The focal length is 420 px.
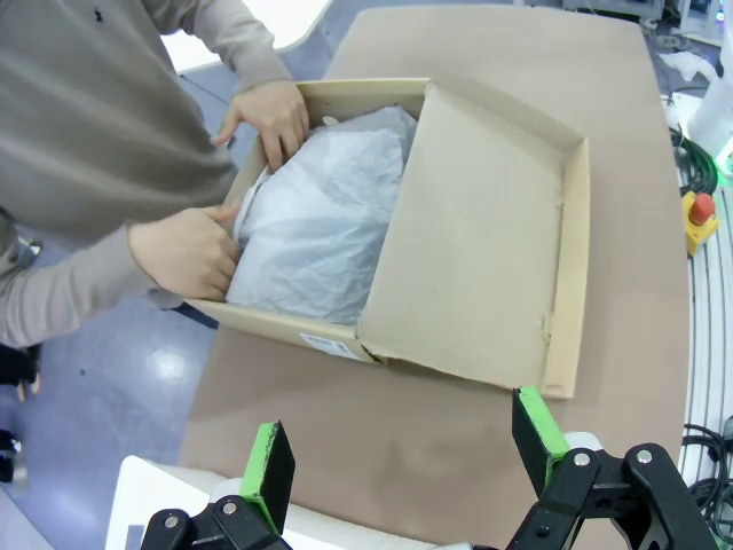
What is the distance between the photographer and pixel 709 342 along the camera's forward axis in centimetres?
47.6

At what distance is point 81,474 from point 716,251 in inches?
102.01

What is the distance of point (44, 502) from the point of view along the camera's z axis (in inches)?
65.07

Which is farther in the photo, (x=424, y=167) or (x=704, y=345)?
(x=704, y=345)

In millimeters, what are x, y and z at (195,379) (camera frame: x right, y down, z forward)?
(-735, 422, 1648)

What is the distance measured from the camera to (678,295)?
0.40 metres

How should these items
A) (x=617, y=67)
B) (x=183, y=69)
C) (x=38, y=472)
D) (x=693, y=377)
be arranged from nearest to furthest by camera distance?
(x=693, y=377), (x=617, y=67), (x=183, y=69), (x=38, y=472)

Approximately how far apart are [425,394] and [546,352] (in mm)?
144

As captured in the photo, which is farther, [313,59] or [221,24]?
[313,59]

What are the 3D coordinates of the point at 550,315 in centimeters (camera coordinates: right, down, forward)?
(21.0, 3.9, 44.4)

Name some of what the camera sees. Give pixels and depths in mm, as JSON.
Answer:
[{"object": "box", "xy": [481, 245], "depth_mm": 426}, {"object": "tissue", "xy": [328, 224], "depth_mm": 449}]

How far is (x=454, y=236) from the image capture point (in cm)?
41.7

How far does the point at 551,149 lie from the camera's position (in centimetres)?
51.8

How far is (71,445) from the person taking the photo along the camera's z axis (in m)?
1.73

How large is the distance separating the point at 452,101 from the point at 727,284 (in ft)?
1.75

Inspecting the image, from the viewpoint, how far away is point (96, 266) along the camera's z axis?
1.237 ft

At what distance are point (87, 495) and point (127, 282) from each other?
2014 millimetres

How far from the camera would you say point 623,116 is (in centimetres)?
51.9
